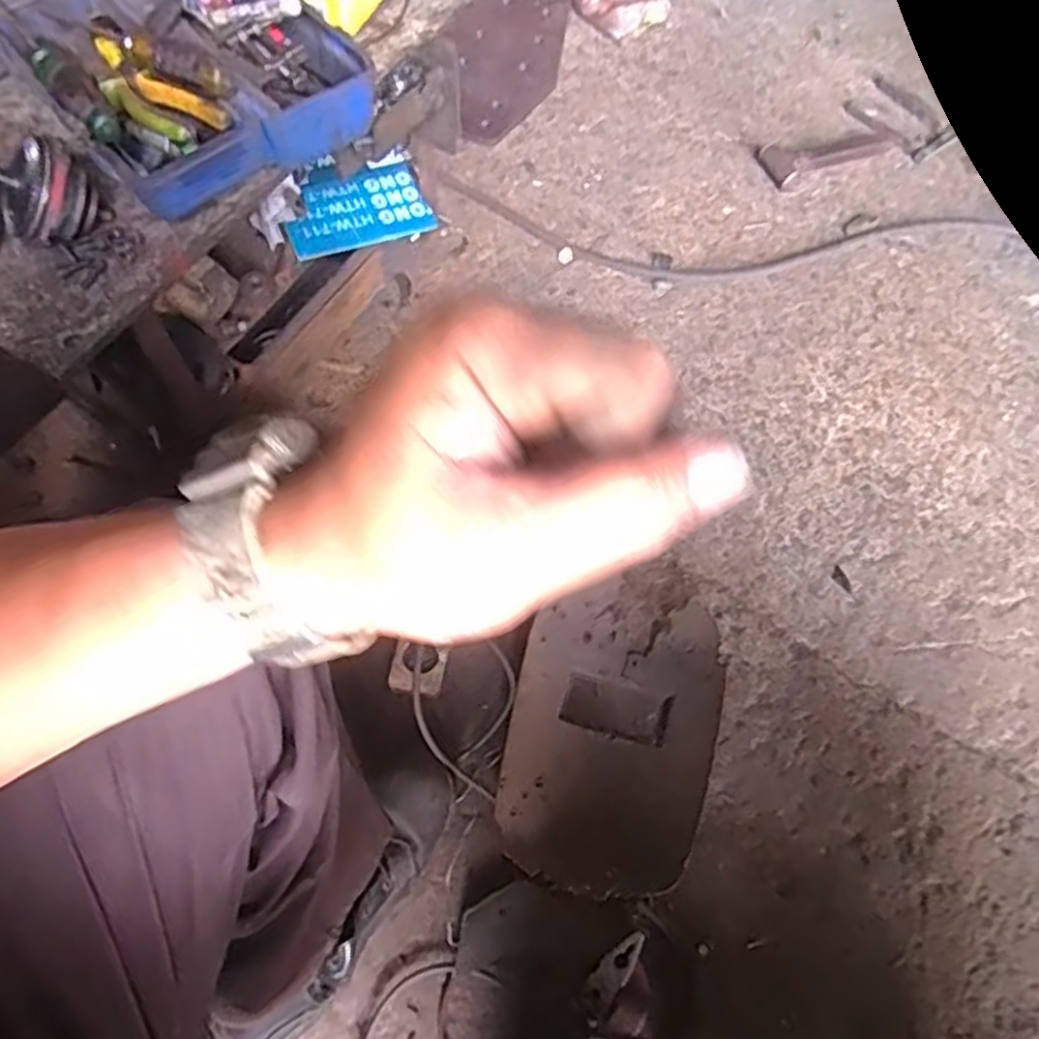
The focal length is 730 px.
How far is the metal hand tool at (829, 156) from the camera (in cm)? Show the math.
Edge pixels: (757, 163), (893, 146)
Real span across the line of sight ≈ 21.6 cm
Span in the image = √((893 - 757)² + (163 - 146)²) = 137 px
Distance from the camera = focal length · real span / span in the image = 730 · 21.6 / 137 = 115.1 cm
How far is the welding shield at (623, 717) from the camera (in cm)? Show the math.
Edge pixels: (635, 575), (572, 891)
Real span across the line of sight ≈ 32.7 cm
Span in the image = √((635 - 572)² + (891 - 575)²) = 322 px
Distance from the camera = focal length · real span / span in the image = 730 · 32.7 / 322 = 74.1 cm
